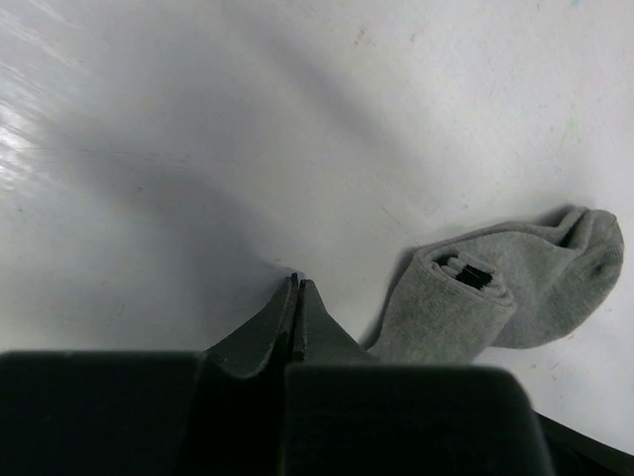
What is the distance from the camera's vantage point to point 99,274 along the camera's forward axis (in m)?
0.123

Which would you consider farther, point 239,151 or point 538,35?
point 538,35

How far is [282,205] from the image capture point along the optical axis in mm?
140

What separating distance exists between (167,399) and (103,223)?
3.97 inches

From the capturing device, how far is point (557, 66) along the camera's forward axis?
0.561 ft

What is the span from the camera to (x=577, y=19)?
164 millimetres

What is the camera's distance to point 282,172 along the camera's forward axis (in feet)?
0.444

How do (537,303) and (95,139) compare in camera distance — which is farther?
(537,303)

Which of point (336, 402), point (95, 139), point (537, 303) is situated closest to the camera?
point (336, 402)

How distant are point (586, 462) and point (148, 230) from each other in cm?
17.4

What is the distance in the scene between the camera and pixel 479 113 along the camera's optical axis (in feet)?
0.533

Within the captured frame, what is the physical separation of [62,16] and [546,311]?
257 millimetres

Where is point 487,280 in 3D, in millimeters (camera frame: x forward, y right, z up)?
(183, 79, -20)

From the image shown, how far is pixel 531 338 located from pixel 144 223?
0.221m

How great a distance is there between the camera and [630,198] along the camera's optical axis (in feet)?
0.805

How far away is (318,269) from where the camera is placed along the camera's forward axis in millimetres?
160

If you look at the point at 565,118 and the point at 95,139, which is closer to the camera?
the point at 95,139

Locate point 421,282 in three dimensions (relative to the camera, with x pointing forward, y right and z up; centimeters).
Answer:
(17.6, 4.7, -2.0)

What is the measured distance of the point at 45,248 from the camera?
0.113m

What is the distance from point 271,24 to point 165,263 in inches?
3.20

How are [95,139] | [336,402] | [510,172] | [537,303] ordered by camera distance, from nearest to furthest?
[336,402]
[95,139]
[510,172]
[537,303]

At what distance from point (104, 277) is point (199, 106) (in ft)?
0.201

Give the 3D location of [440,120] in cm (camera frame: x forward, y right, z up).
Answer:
(15.5, 4.9, 4.6)
